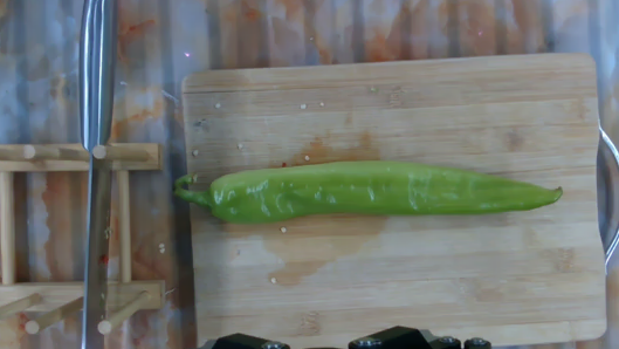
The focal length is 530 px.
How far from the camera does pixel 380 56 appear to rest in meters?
0.451

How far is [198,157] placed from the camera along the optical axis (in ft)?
1.419

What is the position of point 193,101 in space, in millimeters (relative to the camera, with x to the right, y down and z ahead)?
(-94, -59, 434)

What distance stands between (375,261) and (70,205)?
25.6 cm

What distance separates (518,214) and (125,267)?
32.6 centimetres

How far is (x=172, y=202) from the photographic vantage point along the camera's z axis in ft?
1.469

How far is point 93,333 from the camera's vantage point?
0.366 metres

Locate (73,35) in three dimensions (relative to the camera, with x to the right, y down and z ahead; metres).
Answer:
(-0.196, -0.115, 0.452)

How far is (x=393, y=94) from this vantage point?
0.433 meters

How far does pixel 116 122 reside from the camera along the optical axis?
450 millimetres

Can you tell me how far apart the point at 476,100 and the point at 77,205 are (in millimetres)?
341

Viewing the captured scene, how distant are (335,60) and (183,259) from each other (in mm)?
211

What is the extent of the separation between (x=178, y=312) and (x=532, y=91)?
346 millimetres

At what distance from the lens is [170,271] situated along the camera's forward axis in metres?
0.446

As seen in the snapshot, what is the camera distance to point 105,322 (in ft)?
1.121

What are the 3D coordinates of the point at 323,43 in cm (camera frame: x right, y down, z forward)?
(1.2, -11.0, 45.1)

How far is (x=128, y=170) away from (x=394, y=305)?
0.810 feet

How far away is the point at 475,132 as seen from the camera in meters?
0.432
